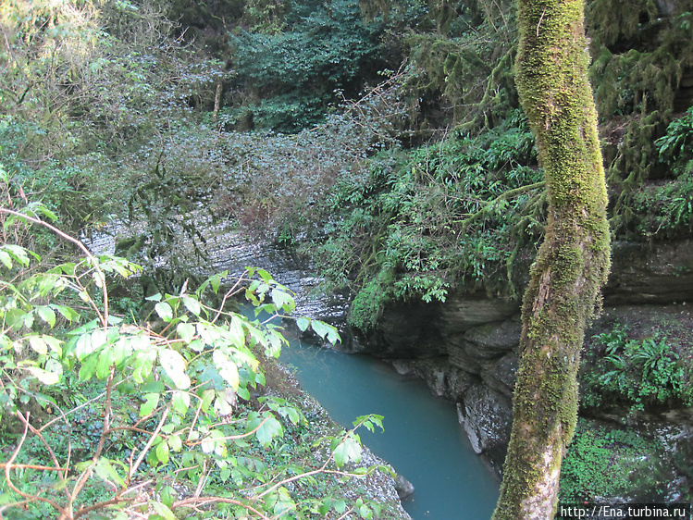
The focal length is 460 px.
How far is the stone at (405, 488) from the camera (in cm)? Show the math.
Opposite edges: (397, 473), (409, 497)
Actual size: about 37.9 cm
Size in the image = sqrt((409 - 397)^2 + (497 - 473)^2) = 27 px
Distance = focal length * actual size / size in the image = 460 * 37.9 / 27 = 645.7 cm
